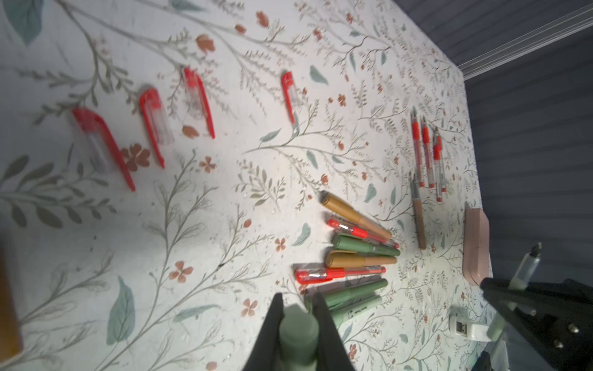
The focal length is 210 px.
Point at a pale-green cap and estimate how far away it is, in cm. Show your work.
Pixel: (298, 334)
Edges: (278, 336), (318, 339)
Size in the image = sqrt((318 - 278)**2 + (339 - 336)**2) = 40 px
Physical size ~ 1.2 cm
Depth = focal length * physical size / size in the image = 210 * 1.2 / 40 = 6.3 cm
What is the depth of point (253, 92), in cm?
19.7
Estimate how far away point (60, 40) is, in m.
0.123
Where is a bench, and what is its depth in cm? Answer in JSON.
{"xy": [192, 224], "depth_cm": 15.4}
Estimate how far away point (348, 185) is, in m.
0.265
